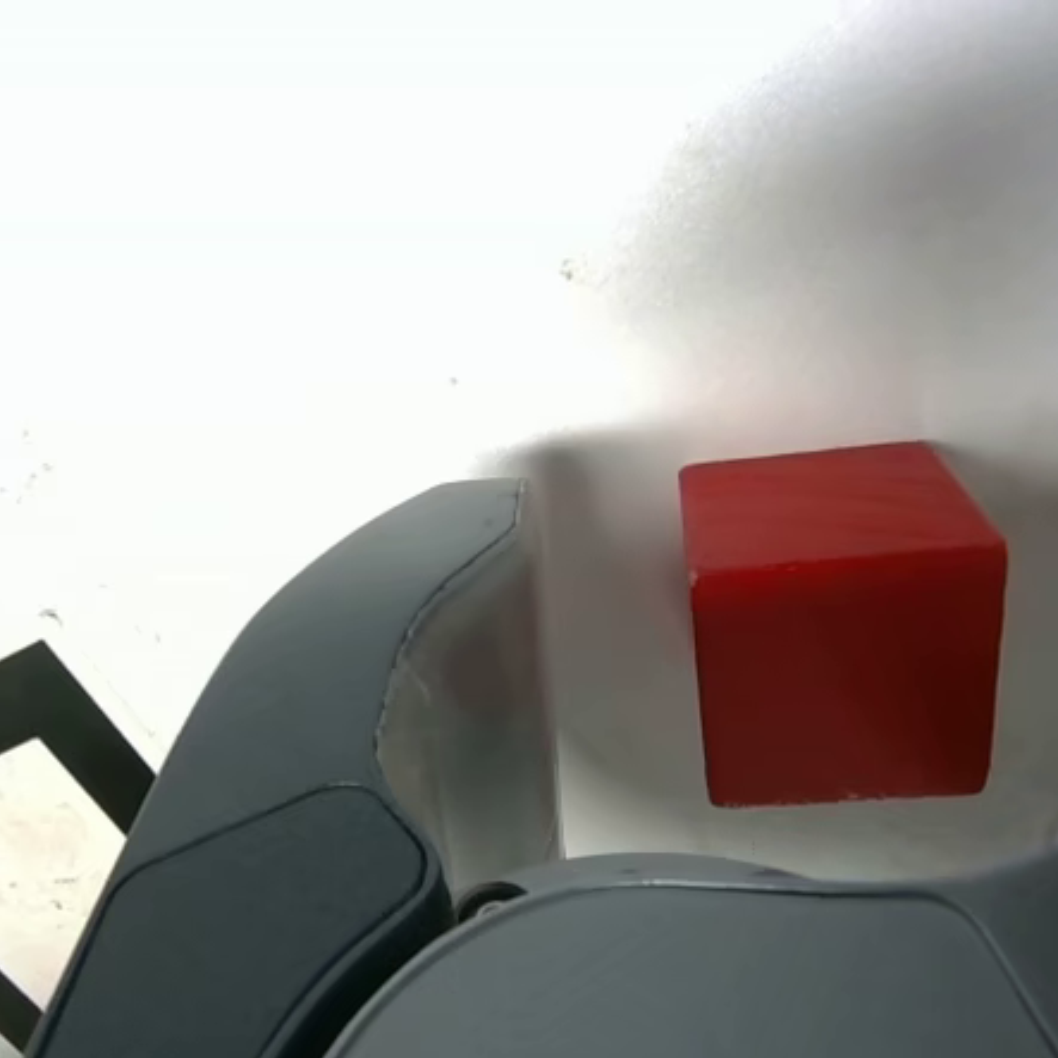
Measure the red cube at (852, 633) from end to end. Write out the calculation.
Physical span ~ 5.4 cm
Opposite edges: (836, 449), (867, 796)
Span in the image = sqrt((867 - 836)**2 + (796 - 449)**2) = 348 px
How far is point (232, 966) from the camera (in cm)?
6.3
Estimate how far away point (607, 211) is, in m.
0.140
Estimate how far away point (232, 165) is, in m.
0.142
